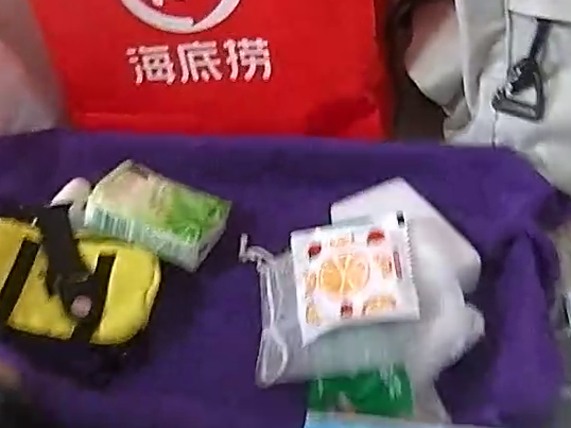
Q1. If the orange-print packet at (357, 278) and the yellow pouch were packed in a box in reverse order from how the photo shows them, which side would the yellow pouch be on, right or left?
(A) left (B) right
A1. (B)

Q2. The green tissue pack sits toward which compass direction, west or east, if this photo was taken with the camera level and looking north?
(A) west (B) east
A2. (A)

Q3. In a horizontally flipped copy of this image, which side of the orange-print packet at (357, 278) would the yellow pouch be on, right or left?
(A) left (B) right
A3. (B)

